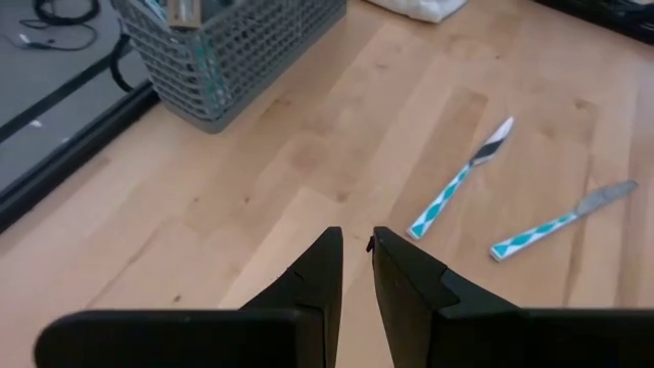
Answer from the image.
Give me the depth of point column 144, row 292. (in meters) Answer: 0.290 meters.
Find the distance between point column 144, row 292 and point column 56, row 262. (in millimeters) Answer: 88 millimeters.
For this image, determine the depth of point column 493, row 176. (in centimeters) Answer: 38.5 centimeters.
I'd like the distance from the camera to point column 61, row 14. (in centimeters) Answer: 161.4 centimeters.
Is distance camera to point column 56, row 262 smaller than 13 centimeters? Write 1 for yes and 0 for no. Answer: 0
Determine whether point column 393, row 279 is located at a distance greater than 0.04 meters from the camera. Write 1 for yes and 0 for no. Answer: 1
